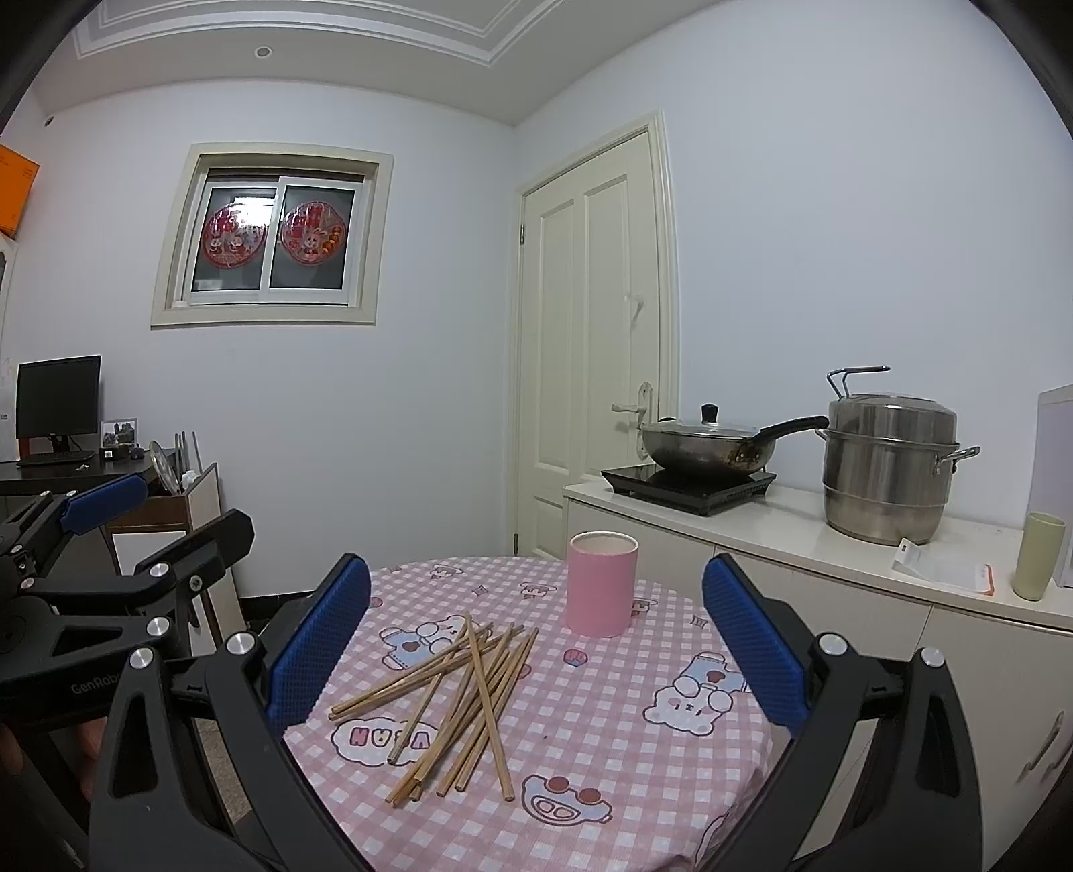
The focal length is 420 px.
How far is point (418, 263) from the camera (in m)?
1.72
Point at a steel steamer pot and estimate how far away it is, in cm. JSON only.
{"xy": [880, 437], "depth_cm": 47.7}
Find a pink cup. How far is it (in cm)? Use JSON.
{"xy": [601, 561], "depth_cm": 42.3}
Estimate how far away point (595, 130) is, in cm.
140.6
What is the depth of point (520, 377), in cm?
193.6
